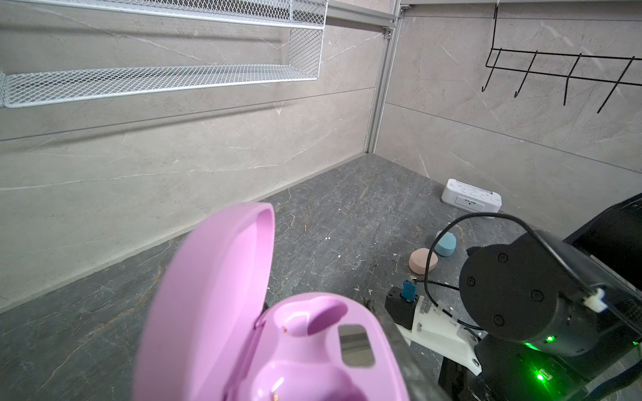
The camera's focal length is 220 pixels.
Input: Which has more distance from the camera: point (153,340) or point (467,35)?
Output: Point (467,35)
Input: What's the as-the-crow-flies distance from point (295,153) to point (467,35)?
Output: 23.0 inches
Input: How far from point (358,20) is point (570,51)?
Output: 19.9 inches
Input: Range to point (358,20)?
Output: 24.6 inches
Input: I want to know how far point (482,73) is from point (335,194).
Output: 20.9 inches
